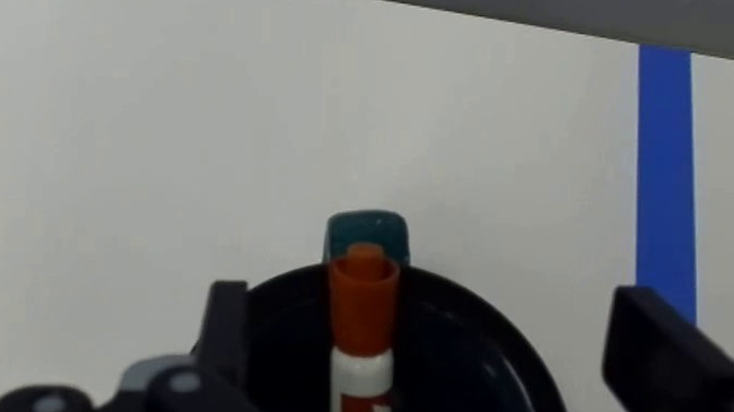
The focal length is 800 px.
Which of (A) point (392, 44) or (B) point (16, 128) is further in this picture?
(A) point (392, 44)

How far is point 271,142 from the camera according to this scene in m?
0.348

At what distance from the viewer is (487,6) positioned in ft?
4.168

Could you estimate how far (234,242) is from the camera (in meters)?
0.325

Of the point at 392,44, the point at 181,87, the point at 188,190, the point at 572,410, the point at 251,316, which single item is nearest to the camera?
the point at 251,316

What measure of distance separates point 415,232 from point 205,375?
22.2cm

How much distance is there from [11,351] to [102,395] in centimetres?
4.0

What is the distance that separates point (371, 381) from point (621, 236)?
171 millimetres

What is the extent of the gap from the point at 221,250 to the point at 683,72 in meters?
0.226

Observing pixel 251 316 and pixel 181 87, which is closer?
pixel 251 316

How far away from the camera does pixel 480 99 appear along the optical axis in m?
0.370

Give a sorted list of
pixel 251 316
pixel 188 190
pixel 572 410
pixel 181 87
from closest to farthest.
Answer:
1. pixel 251 316
2. pixel 572 410
3. pixel 188 190
4. pixel 181 87

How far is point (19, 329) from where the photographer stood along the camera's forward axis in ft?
0.974

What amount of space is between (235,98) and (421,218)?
99mm

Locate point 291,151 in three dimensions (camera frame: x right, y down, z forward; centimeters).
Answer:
(-3.3, -2.4, 34.8)

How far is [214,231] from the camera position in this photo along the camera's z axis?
32.6 cm

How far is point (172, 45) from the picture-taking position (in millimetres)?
367

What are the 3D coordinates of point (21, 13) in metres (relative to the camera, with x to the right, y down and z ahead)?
(-0.164, -0.091, 0.367)

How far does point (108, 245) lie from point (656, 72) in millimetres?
257

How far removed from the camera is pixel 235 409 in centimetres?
11.0

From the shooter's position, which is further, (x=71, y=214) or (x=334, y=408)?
(x=71, y=214)

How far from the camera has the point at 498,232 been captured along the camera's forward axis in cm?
34.0

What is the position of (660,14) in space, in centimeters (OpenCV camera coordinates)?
(42.2, -27.9, 123.9)
